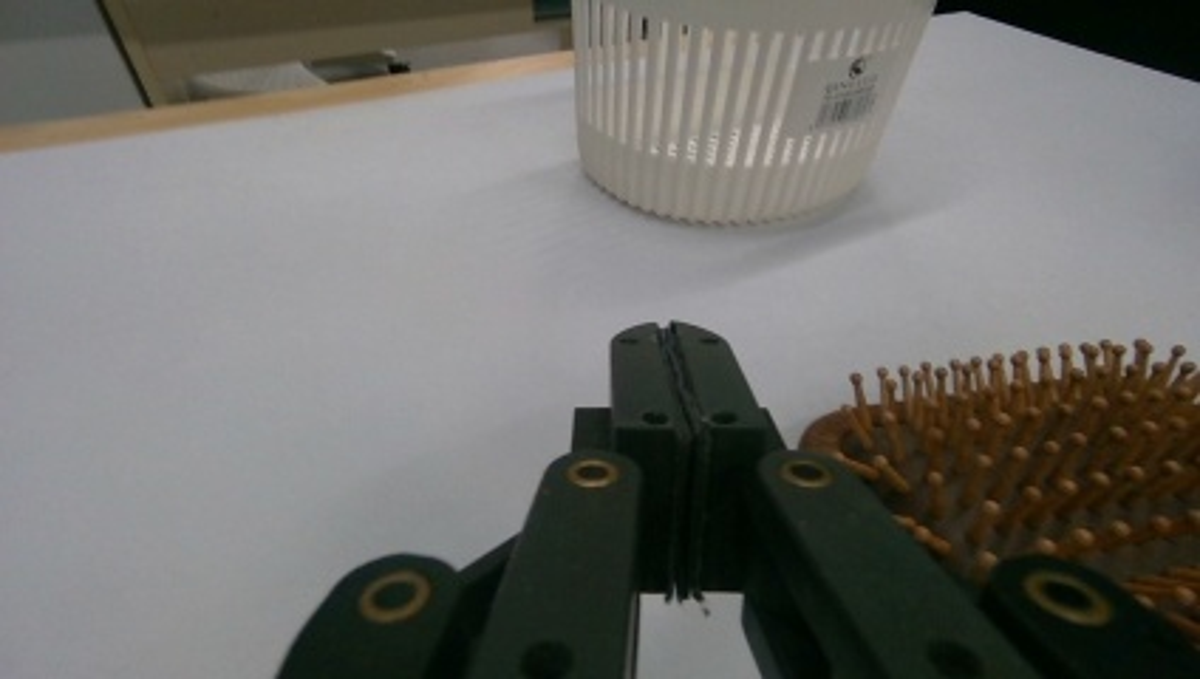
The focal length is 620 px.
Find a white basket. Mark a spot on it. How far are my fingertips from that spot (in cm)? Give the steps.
Where the fingertips would meet: at (654, 380), depth ≈ 11.4 cm
White basket: at (734, 91), depth ≈ 22.5 cm
Ahead = object depth − fingertip depth = 22.5 − 11.4 = 11.1 cm
Right of the fingertips ≈ 3.9 cm
Down from the fingertips ≈ -9.8 cm
Straight-line distance = √(ahead² + right² + down²) = √(11.1² + 3.9² + (-9.8)²) = 15.3 cm
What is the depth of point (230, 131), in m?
0.328
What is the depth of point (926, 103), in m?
0.396
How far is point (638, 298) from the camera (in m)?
0.234
